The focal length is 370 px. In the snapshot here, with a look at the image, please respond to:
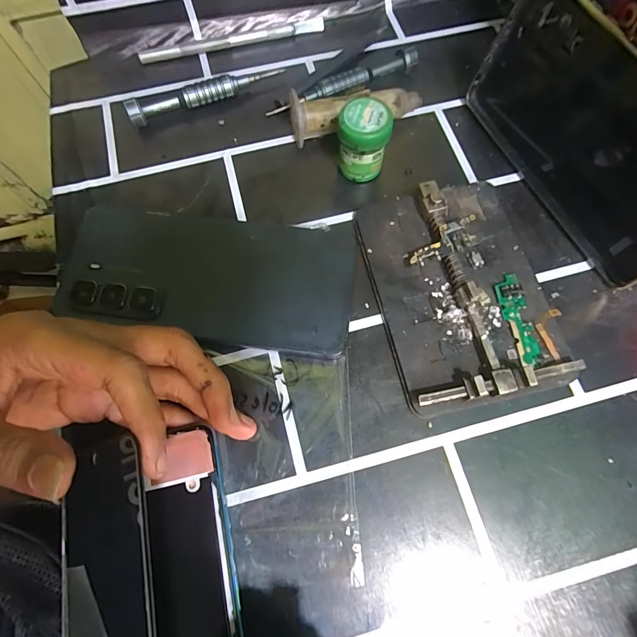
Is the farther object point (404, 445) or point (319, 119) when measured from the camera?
point (319, 119)

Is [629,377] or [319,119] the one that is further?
[319,119]

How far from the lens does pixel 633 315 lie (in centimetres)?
21.1

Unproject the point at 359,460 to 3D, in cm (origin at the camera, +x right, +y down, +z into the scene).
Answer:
(2.1, 7.2, 18.9)

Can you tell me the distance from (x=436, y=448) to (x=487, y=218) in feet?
0.453

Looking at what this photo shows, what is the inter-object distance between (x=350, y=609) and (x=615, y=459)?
0.148m

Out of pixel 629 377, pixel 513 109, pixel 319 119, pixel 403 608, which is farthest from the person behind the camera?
pixel 513 109

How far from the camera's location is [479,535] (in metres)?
0.177

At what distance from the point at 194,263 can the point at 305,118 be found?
118 millimetres

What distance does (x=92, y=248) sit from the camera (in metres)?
0.219

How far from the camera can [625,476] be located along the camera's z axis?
183 mm

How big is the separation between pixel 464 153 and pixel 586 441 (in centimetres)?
18.8

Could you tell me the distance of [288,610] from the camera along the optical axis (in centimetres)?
16.9

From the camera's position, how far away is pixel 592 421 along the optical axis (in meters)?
0.192

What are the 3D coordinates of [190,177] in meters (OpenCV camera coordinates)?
(-0.086, -0.094, 0.249)

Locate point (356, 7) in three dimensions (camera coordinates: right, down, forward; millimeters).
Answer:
(30, -246, 295)

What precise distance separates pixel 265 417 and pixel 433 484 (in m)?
0.090

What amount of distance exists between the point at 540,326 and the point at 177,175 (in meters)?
0.242

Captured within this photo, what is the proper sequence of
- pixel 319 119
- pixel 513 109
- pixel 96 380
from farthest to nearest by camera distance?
pixel 513 109 → pixel 319 119 → pixel 96 380

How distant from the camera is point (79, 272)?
21.4cm

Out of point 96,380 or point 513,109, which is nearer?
point 96,380

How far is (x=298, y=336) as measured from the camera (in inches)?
7.87

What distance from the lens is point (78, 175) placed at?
9.70 inches
